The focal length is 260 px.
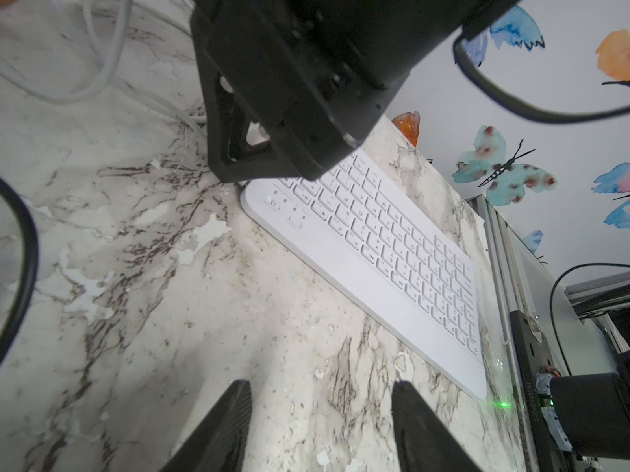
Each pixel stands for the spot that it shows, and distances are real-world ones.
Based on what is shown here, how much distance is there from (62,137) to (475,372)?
0.317 metres

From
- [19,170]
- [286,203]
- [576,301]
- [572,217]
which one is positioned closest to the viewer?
[19,170]

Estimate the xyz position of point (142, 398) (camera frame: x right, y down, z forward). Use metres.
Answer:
(-0.065, 0.058, 0.100)

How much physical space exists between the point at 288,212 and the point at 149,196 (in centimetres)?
7.8

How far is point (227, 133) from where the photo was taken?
13.1 cm

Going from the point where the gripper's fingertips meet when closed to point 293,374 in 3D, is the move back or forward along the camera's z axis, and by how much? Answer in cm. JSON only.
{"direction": "forward", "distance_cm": 4.4}

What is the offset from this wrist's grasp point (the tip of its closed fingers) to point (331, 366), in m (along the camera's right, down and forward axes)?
(0.008, 0.019, 0.059)

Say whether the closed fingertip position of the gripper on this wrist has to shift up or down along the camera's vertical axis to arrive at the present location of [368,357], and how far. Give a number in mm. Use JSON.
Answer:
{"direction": "down", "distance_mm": 23}

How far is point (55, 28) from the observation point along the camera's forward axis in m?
0.143

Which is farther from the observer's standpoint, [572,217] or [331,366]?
[572,217]

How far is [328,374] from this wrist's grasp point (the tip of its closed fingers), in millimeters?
60

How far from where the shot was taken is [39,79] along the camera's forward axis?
12.8 cm

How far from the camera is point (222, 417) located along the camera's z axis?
7.3 cm

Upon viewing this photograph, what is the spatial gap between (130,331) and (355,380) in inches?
4.75

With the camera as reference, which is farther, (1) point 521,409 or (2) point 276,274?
(1) point 521,409

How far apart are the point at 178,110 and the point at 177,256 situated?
92 millimetres

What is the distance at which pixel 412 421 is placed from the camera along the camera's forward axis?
0.074 metres

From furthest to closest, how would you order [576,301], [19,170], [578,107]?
1. [576,301]
2. [578,107]
3. [19,170]

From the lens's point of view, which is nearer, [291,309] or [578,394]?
[291,309]

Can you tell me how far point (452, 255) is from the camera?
0.977ft

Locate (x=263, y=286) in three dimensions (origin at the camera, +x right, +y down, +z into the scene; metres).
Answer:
(-0.029, 0.027, 0.150)

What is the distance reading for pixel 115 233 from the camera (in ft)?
0.390

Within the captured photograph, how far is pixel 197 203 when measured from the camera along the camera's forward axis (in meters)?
0.148

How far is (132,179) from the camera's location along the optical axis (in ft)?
0.434

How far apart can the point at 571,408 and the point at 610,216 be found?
0.368m

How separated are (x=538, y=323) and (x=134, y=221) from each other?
48.3 centimetres

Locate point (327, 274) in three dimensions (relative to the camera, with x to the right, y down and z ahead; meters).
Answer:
(0.009, 0.025, 0.177)
